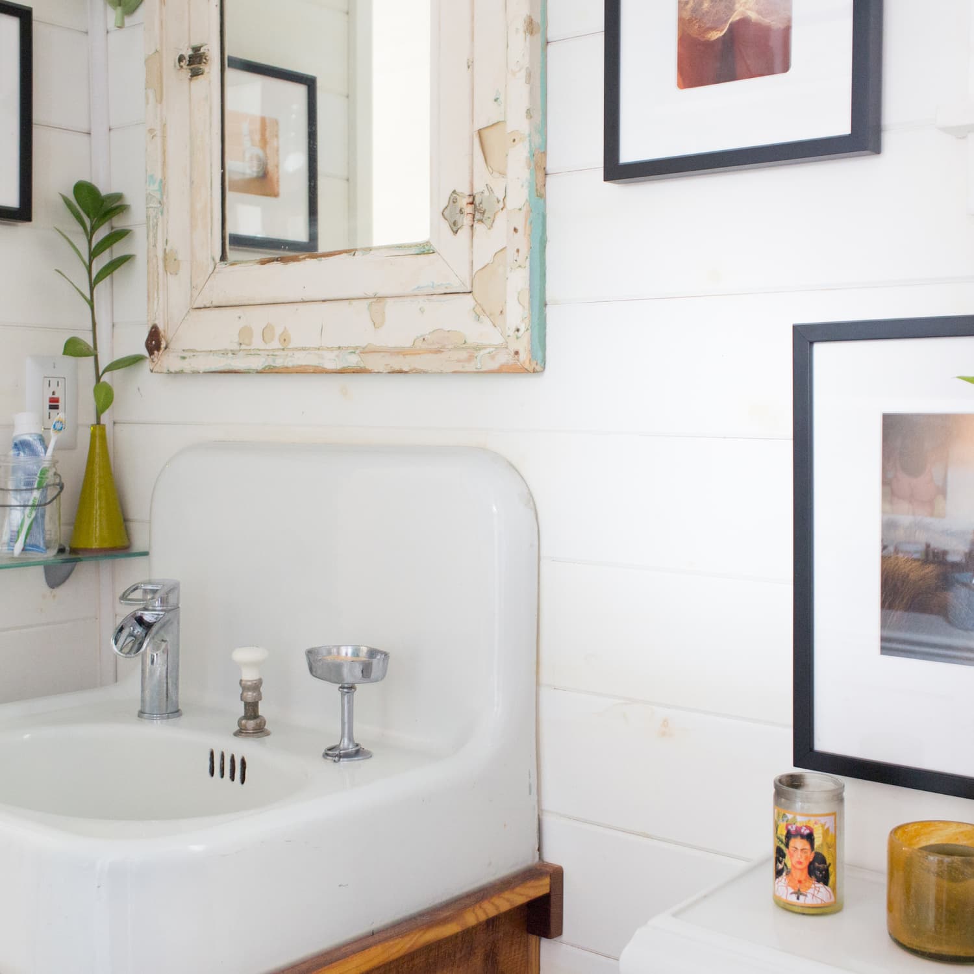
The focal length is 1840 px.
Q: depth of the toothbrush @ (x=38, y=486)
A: 2.20 meters
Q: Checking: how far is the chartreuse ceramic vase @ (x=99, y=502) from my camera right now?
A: 2.27 meters
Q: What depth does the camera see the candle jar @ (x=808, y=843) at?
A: 1.61 meters
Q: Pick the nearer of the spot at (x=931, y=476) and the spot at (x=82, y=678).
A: the spot at (x=931, y=476)
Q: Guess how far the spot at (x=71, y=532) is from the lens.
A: 2.31 meters
